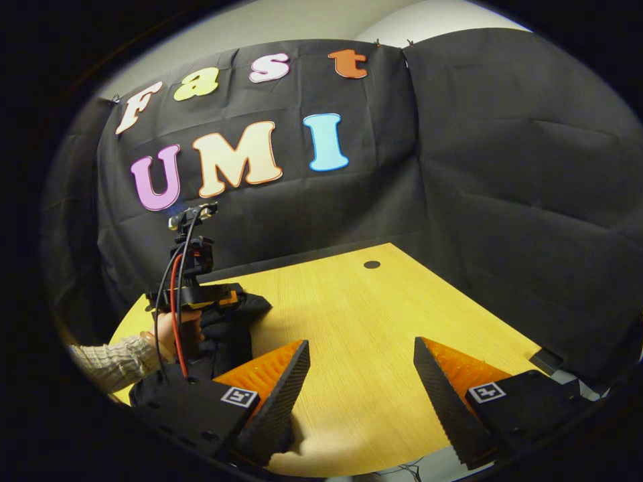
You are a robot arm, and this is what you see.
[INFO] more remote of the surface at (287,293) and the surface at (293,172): the surface at (293,172)
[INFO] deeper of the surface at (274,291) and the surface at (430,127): the surface at (430,127)
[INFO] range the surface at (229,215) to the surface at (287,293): 0.490 metres
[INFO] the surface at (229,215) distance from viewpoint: 0.864 metres
